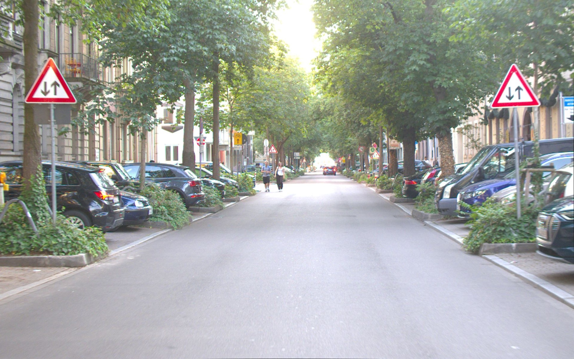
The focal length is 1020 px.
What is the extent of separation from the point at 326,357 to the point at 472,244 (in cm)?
1117

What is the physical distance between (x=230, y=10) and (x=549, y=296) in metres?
15.0

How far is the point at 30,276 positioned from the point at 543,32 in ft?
32.3

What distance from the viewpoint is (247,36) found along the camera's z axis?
1027 inches

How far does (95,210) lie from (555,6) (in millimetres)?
9546

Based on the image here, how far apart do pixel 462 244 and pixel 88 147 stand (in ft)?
83.7

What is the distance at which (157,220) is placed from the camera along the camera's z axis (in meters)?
25.5

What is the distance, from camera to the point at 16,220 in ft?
55.6

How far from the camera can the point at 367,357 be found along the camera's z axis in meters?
8.39

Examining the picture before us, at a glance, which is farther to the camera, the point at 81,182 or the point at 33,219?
the point at 81,182

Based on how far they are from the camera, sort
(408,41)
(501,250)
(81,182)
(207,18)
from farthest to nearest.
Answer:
(408,41) > (207,18) > (81,182) > (501,250)

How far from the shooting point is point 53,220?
17.2 metres

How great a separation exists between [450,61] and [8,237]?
696 inches

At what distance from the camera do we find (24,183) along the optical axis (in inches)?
803

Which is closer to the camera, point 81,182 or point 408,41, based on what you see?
point 81,182

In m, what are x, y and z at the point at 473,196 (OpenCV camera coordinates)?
(4.29, 0.47, 23.35)

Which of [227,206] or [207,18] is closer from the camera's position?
[207,18]

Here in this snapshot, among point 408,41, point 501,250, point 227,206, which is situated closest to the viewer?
point 501,250

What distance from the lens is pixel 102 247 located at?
56.8ft

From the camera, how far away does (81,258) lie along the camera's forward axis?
16.2m

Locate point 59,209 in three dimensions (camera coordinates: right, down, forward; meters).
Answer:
(-3.95, 0.59, 17.94)

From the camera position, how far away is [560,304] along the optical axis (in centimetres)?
1180

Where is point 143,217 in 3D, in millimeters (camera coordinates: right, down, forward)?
(-3278, 951, 23714)
